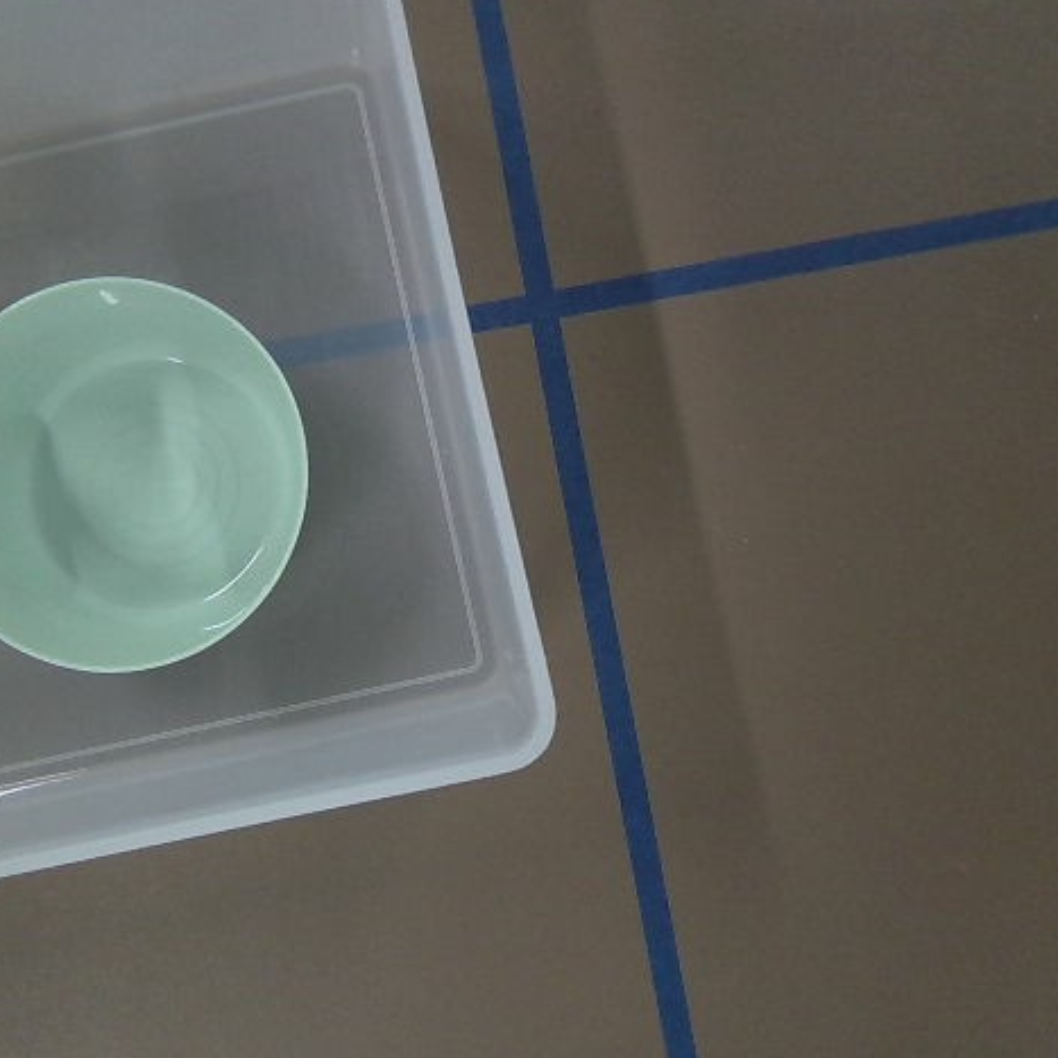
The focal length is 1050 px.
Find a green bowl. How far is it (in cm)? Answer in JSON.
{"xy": [109, 472], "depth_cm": 36.1}
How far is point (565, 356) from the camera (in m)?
0.362
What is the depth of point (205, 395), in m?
0.360
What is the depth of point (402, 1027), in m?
0.355
